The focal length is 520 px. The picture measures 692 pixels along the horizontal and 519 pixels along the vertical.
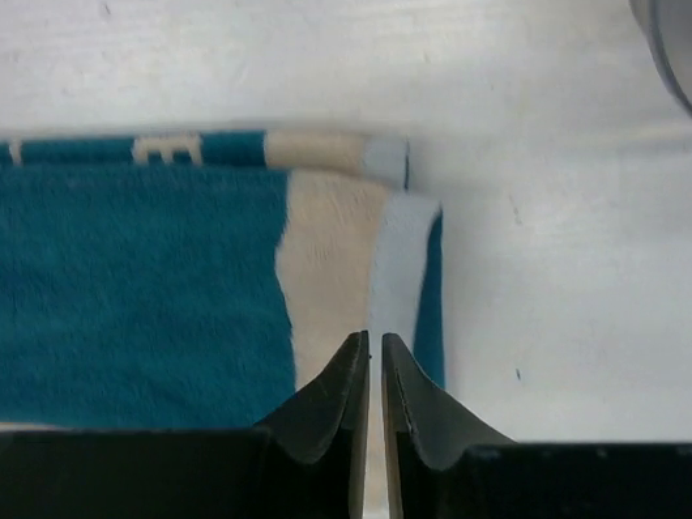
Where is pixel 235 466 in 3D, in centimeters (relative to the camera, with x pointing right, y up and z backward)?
(-0.7, -1.3, -3.3)

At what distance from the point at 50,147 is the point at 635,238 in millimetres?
241

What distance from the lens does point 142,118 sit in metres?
0.213

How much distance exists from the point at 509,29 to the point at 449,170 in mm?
54

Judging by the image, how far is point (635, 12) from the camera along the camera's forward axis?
0.175 metres

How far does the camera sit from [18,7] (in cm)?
20.5

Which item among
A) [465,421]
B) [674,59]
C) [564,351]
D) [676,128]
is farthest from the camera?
[564,351]

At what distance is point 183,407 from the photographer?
229 millimetres

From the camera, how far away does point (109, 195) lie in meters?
0.208

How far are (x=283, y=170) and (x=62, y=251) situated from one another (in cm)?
10.0

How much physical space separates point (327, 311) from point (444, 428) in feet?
0.420

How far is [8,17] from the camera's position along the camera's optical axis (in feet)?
0.679

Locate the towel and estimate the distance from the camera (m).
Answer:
(109, 289), 0.219 m

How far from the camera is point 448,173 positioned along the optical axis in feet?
0.666

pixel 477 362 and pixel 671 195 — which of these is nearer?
pixel 671 195

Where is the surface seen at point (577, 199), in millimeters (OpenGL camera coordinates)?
(92, 24, -199)

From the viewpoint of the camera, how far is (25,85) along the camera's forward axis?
21.5 centimetres

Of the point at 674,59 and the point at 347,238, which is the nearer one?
the point at 674,59
